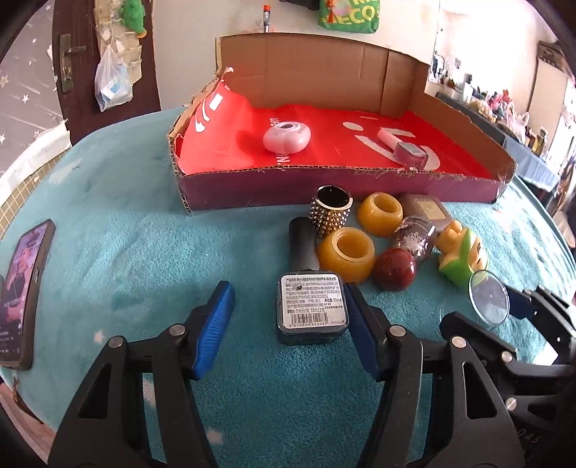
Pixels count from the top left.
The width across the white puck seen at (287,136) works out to 2 in.
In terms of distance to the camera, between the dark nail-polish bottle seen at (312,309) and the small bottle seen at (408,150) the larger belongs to the small bottle.
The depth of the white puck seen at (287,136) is 8 in.
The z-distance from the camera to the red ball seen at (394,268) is 5 in.
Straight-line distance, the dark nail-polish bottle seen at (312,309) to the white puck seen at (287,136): 7 in.
